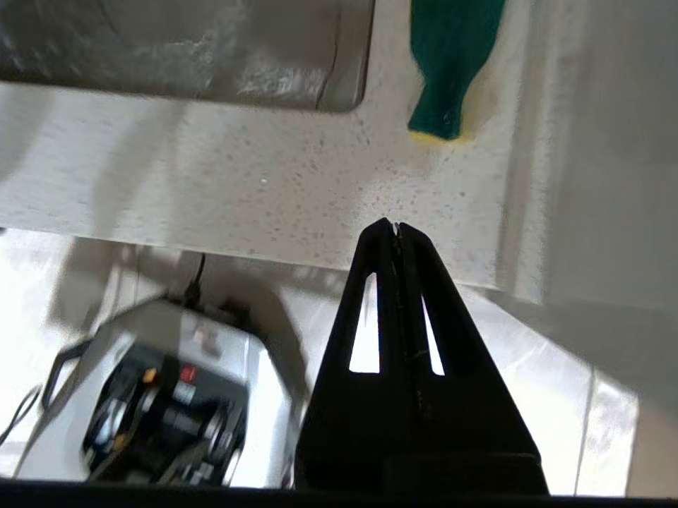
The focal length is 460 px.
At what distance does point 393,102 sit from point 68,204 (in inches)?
9.10

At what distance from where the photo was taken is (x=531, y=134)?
279mm

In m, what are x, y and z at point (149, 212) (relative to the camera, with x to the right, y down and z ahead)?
(-0.128, -0.028, 0.311)

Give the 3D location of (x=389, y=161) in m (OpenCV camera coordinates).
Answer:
(0.032, -0.060, 0.296)

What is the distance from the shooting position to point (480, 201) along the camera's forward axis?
29.2cm

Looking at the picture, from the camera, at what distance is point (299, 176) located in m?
0.30

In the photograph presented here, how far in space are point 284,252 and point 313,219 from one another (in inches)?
1.14

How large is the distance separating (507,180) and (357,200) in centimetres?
9.7

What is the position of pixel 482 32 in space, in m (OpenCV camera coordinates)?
(0.089, -0.138, 0.281)

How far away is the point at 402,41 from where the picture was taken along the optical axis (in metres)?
0.29

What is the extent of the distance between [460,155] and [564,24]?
0.09m

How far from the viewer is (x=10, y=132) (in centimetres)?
31.8

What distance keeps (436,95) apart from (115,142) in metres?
0.21

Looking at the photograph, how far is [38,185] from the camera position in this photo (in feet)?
1.04

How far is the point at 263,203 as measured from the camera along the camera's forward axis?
303 mm

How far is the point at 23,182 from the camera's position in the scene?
0.32m

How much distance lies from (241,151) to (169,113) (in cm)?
5.5

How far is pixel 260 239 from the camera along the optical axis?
0.30 meters
